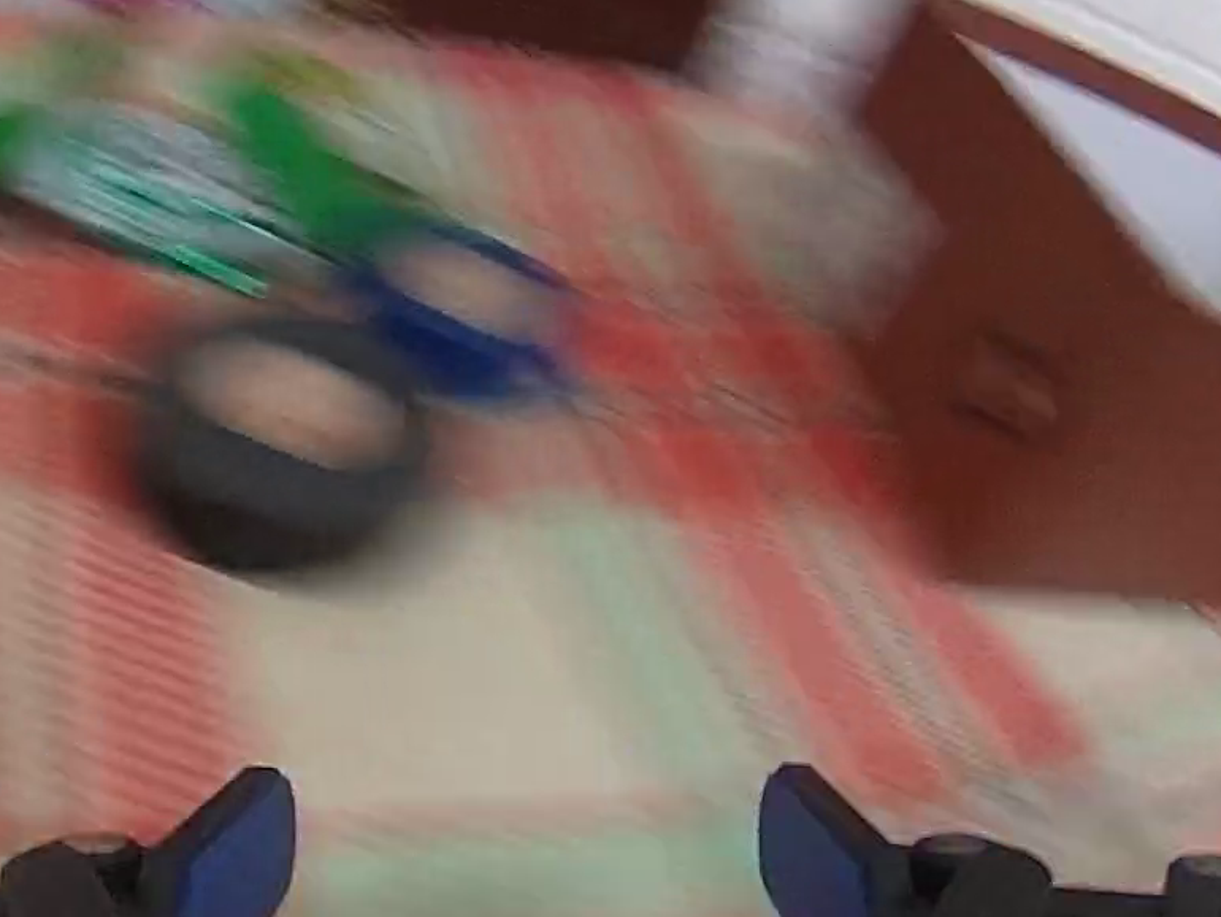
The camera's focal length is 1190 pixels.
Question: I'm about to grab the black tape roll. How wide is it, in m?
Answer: 0.065 metres

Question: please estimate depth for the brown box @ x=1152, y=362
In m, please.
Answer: 0.249 metres

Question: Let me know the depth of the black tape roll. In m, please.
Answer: 0.248 metres

